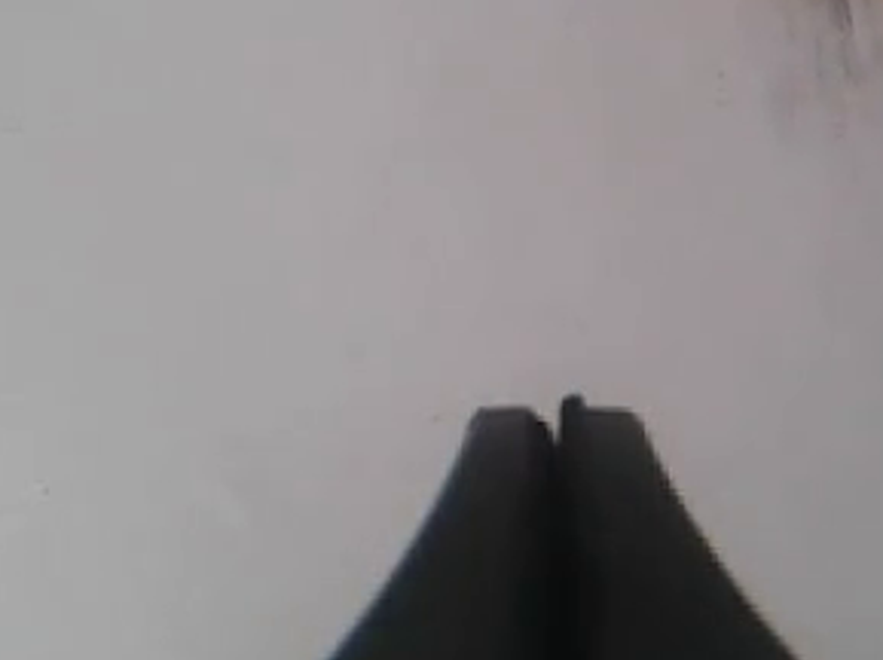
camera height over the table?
29.2 cm
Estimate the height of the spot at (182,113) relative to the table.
0.0 cm
